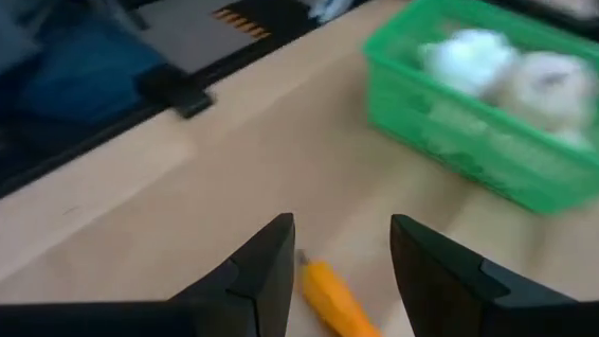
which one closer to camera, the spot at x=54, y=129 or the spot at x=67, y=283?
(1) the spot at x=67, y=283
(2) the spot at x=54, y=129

(1) the spot at x=67, y=283

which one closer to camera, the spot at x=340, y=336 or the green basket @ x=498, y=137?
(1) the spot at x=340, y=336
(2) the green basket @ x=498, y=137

(1) the spot at x=340, y=336

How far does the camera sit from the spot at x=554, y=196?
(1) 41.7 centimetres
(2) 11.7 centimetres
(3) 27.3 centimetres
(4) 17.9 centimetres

(4) 17.9 centimetres

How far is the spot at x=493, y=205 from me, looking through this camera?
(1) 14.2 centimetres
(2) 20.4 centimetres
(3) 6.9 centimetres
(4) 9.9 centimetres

(2) 20.4 centimetres

